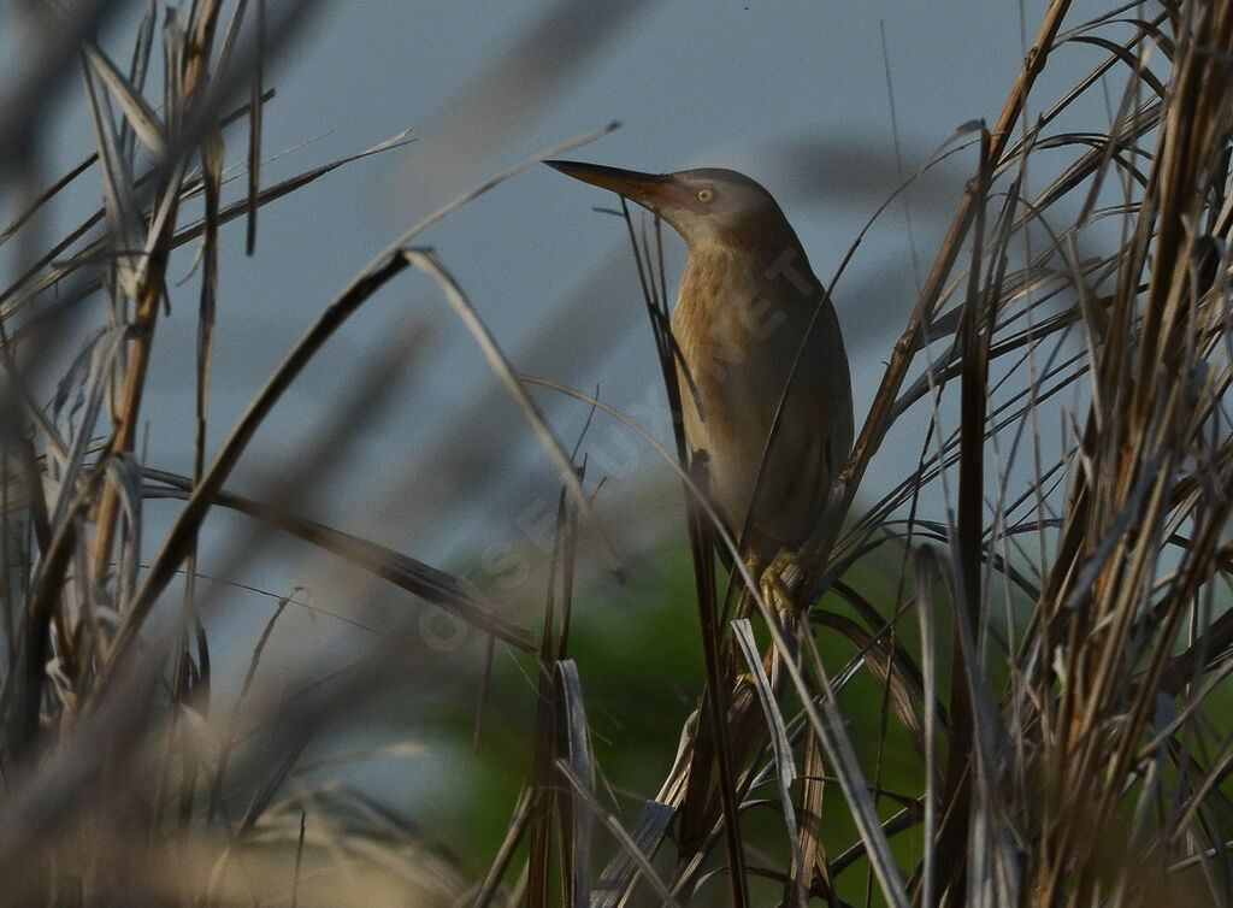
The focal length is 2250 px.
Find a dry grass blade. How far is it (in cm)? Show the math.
Pixel: (235, 452)
Opposite edges: (108, 662), (394, 255)
Size in the image = √((394 − 108)² + (662 − 255)²) = 497 px
Physical size ≈ 18.0 cm
Depth = focal length × physical size / size in the image = 2250 × 18.0 / 497 = 81.5 cm
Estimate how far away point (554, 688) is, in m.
0.995
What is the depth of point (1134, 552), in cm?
89.8
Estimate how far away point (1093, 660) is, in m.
0.906
